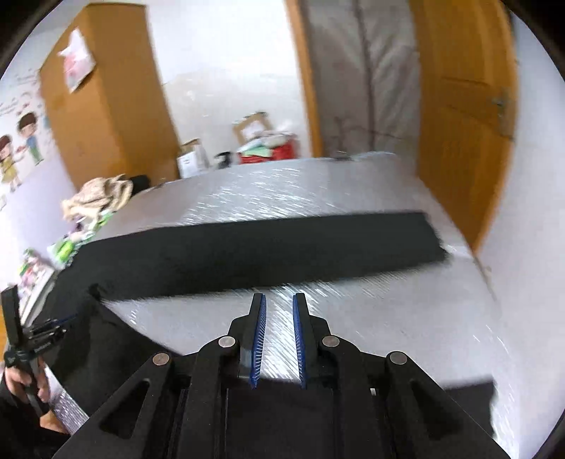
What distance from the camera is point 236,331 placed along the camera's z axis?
0.091 meters

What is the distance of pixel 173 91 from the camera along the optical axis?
3.691 ft

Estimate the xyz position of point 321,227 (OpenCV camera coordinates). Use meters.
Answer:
(0.064, -0.025, 0.354)

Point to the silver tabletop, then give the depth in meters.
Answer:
(353, 318), 0.229 meters

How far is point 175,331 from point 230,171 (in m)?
0.501

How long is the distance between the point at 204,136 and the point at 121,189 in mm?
774

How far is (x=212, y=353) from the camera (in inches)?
2.71

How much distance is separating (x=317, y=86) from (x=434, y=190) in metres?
1.034

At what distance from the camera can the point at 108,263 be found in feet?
1.191

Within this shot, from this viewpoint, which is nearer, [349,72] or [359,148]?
[349,72]

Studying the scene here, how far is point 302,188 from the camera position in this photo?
46.5 cm

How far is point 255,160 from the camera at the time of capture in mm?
1150

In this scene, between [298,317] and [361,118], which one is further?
[361,118]

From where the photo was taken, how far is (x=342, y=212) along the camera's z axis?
377mm

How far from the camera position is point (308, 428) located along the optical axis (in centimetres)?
14.7

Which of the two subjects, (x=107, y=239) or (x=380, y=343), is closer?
(x=380, y=343)

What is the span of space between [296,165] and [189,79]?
120.7 centimetres

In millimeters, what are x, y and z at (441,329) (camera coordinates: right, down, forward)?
(184, 100, 187)
